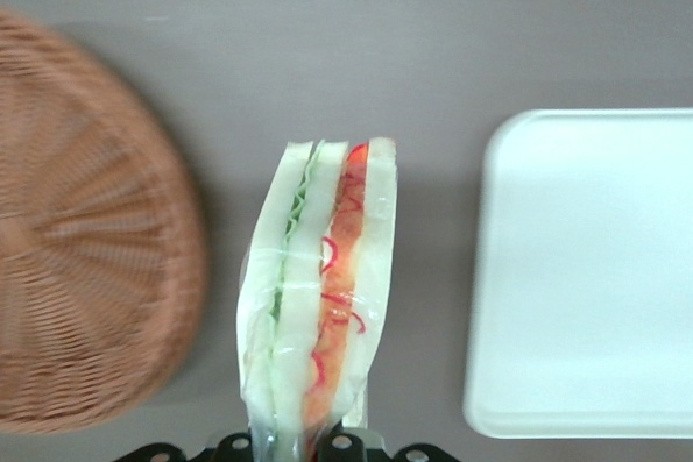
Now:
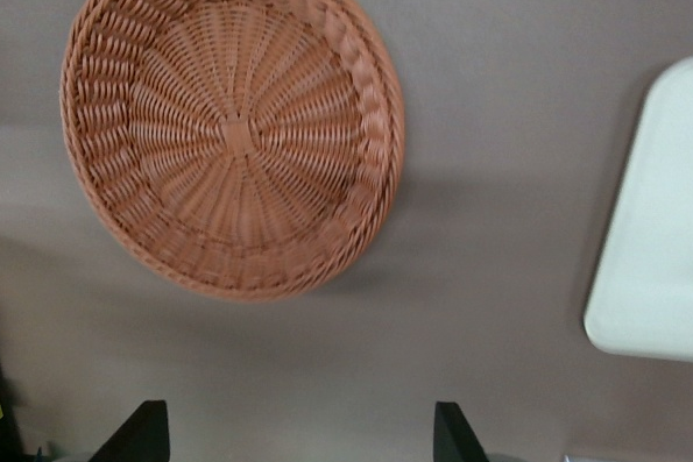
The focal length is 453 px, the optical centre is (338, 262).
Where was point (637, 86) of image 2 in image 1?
[475, 144]
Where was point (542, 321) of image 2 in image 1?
[419, 412]
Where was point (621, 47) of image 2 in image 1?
[449, 102]
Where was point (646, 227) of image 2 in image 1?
[515, 298]
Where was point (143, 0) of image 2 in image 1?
out of view
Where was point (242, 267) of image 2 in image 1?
[45, 388]
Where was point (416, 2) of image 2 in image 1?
[205, 65]
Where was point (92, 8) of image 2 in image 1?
out of view
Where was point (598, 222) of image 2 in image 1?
[461, 298]
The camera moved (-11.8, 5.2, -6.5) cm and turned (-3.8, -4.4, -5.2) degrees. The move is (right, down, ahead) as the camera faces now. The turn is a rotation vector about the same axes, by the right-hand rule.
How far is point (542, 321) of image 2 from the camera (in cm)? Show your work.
Match in image 1: (419, 412)
Lens distortion: small
With the camera's turn undone = (419, 412) rotated by (3.8, 4.4, 5.2) degrees = (441, 390)
Disparity in x = 441 - 542 = -101 px
Pixels from centre = 441 - 338 = 103 px
Depth = (focal length * move right - pixels from centre * move ahead) / disparity = (453 * (-11.8) - 103 * (-6.5)) / (-101) = (-5345.4 - (-669.5)) / (-101) = -4675.9 / (-101) = 46.3 cm
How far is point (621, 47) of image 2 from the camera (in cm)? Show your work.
Match in image 1: (449, 102)
Lens distortion: small
With the camera's turn undone = (449, 102) rotated by (3.8, 4.4, 5.2) degrees = (506, 76)
Disparity in x = 506 - 621 = -115 px
Pixels from centre = 506 - 338 = 168 px
Depth = (focal length * move right - pixels from centre * move ahead) / disparity = (453 * (-11.8) - 168 * (-6.5)) / (-115) = (-5345.4 - (-1092)) / (-115) = -4253.4 / (-115) = 37.0 cm
